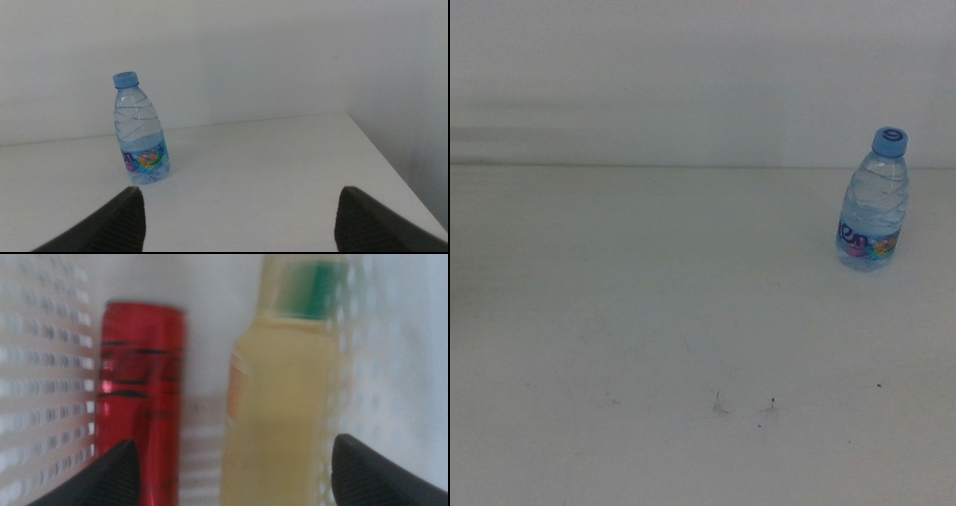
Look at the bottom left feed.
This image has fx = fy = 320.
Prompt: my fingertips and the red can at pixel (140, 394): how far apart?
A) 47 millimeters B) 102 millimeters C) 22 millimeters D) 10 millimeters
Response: B

